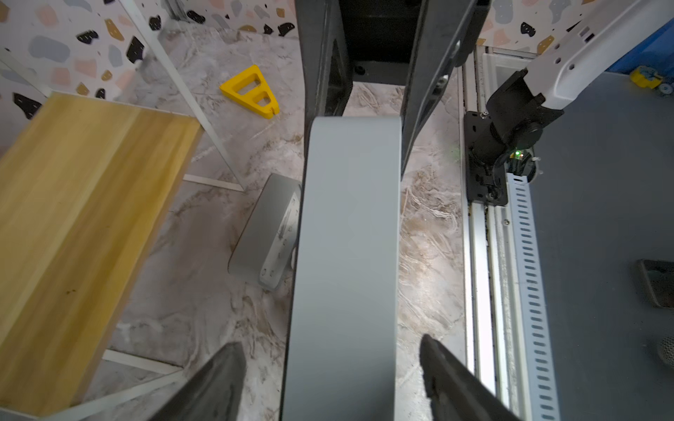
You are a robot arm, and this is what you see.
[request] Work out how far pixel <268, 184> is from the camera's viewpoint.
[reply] Roughly 323 mm
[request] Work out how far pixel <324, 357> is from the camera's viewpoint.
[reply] Roughly 88 mm
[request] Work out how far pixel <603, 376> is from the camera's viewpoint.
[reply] Roughly 344 mm
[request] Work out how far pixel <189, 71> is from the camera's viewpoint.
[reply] Roughly 529 mm
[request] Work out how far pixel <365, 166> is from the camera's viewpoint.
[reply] Roughly 100 mm
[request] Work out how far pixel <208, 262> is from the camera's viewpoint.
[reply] Roughly 385 mm
